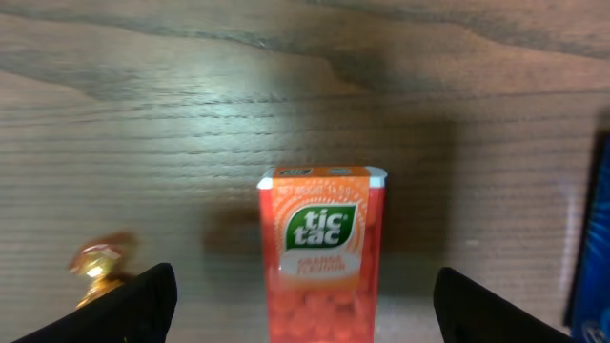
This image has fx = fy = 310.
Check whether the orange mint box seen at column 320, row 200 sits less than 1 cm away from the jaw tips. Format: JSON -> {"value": false}
